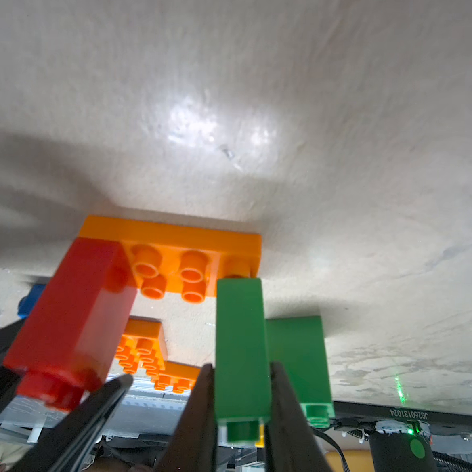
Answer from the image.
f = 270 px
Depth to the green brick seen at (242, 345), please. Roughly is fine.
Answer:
The depth of the green brick seen at (242, 345) is 3 inches.
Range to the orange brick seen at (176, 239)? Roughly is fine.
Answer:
From the lens, the orange brick seen at (176, 239) is about 4 inches away.
